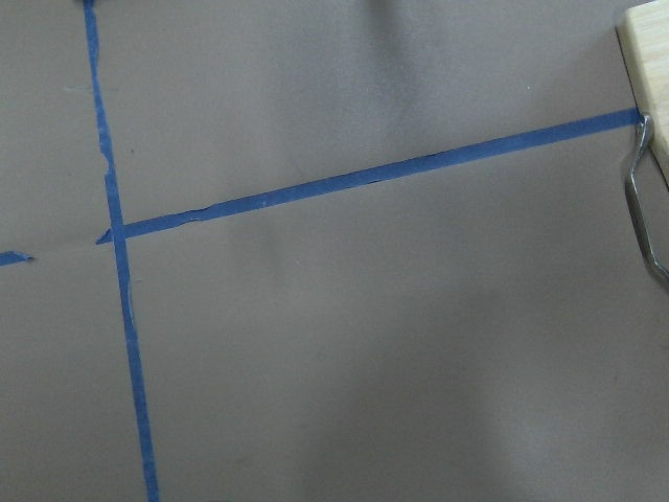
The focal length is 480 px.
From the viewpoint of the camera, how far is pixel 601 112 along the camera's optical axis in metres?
0.295

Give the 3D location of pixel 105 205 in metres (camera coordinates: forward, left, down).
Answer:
(0.358, 0.171, -0.033)

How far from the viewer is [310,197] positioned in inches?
12.91

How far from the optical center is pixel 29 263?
14.49 inches

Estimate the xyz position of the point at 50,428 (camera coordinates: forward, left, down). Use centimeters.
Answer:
(35.6, 21.1, 13.2)

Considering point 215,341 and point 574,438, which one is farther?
point 215,341

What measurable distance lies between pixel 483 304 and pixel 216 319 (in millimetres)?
179

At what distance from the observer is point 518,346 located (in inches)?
11.68

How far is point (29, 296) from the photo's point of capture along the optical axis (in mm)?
366

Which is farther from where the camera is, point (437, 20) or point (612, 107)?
point (437, 20)

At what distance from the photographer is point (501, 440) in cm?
29.5

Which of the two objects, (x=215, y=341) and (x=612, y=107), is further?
(x=215, y=341)

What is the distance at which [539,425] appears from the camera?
11.47 inches

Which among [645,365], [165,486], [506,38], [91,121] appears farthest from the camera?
[91,121]

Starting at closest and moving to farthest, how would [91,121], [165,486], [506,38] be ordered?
[506,38] → [165,486] → [91,121]

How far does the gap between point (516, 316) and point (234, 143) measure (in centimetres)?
22.1

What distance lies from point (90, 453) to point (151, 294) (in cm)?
12.4

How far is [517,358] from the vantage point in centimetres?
29.6

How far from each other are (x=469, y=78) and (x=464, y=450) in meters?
0.235

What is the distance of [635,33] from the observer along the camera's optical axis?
280mm

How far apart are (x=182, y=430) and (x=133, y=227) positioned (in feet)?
0.487

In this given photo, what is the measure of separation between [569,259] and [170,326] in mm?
268

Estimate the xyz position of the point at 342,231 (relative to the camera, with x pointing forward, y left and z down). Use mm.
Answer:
(322, -4, -12)
